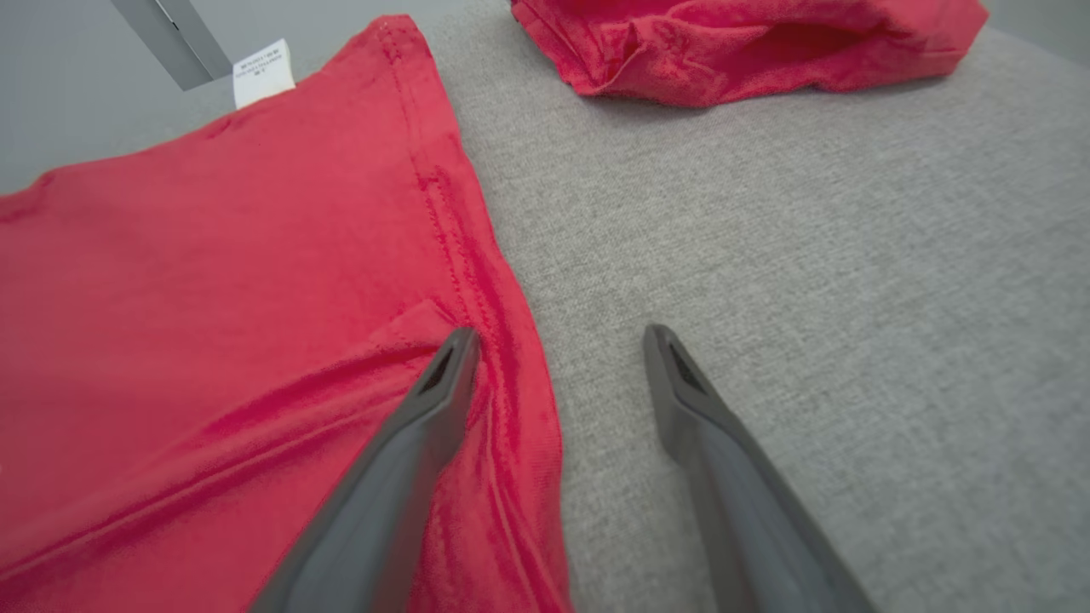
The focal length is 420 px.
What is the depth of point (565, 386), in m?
0.097
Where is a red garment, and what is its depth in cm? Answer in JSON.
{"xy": [698, 52], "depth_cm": 13.0}
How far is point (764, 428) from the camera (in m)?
0.087
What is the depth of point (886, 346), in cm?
9.2
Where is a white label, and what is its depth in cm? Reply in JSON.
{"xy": [262, 77], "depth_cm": 17.8}
